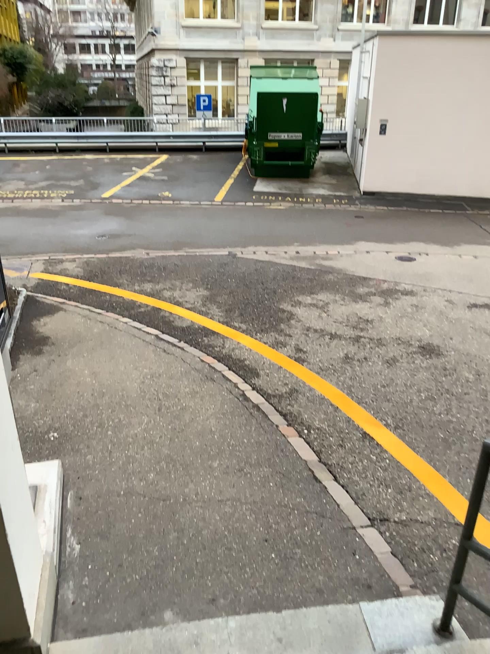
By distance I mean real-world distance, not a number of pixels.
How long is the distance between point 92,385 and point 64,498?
133 cm

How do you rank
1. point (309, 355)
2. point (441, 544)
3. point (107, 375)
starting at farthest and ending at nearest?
point (309, 355) > point (107, 375) > point (441, 544)

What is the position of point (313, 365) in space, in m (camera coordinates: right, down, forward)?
(0.61, 0.40, 4.74)

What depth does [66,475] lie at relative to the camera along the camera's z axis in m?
3.24

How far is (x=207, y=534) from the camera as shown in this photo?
289 cm

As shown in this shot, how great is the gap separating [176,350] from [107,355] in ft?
1.99

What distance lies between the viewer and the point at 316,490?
3225 mm

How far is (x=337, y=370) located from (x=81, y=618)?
2.87 meters

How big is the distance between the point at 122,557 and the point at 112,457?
83 centimetres

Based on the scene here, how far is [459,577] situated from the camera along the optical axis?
2.13 meters

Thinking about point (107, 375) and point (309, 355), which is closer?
point (107, 375)

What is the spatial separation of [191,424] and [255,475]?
71 cm

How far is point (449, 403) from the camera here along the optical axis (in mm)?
4188

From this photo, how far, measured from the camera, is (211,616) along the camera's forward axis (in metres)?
2.43

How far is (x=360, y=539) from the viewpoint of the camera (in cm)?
287

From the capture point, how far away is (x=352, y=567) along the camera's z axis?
2.68m

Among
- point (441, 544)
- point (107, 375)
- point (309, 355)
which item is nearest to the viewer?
point (441, 544)

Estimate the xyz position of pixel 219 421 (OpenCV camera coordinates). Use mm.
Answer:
(-176, 728, 3895)

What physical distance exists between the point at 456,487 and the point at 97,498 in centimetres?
214

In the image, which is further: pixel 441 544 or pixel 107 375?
pixel 107 375

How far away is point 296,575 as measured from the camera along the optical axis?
264cm

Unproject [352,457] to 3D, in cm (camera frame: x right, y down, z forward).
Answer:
(71, 90, 356)
